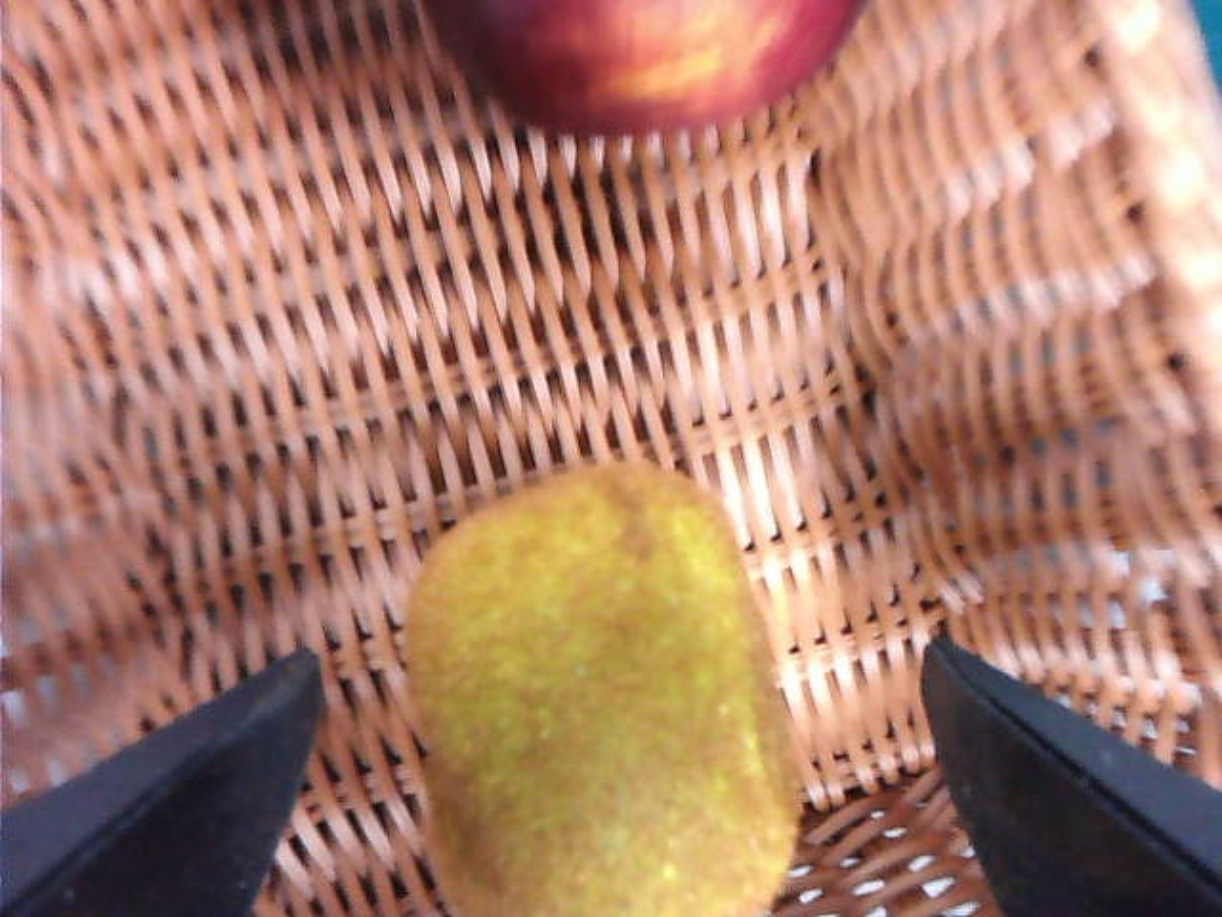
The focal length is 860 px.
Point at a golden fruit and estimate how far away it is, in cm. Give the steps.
Pixel: (602, 698)
Edges: (416, 723), (776, 678)
Apparent size = √((776 − 416)² + (723 − 678)²) = 363 px
Actual size ≈ 5.0 cm
Depth = focal length × actual size ÷ apparent size = 860 × 5.0 ÷ 363 = 11.8 cm
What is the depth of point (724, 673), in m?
0.115
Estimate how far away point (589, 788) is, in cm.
11.2
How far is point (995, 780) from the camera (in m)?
0.101
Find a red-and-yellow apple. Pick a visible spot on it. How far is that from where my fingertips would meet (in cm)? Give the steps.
Where the fingertips would meet: at (632, 668), depth ≈ 12.3 cm
Red-and-yellow apple: at (642, 48), depth ≈ 11.8 cm
Forward = object depth − fingertip depth = 11.8 − 12.3 = -0.5 cm
Right of the fingertips ≈ 0.1 cm
Down from the fingertips ≈ -8.5 cm
Distance = √(forward² + right² + down²) = √((-0.5)² + 0.1² + (-8.5)²) = 8.5 cm
